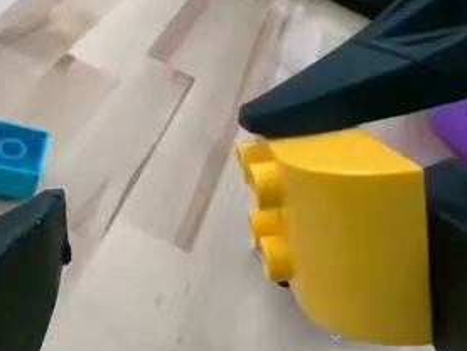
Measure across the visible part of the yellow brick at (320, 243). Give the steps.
Real size ~ 3.2 cm
Endpoints: (258, 250), (426, 233)
Apparent size = sqrt((426 - 258)**2 + (250 - 233)**2) = 169 px
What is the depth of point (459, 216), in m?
0.09
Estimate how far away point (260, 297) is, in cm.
28.4
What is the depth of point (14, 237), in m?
0.08
